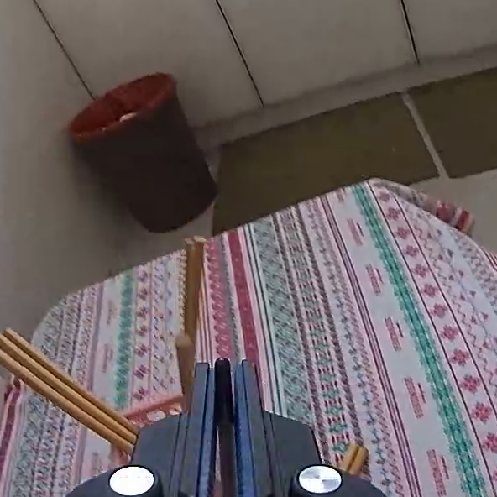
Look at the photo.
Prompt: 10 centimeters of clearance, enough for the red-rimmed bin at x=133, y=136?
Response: No.

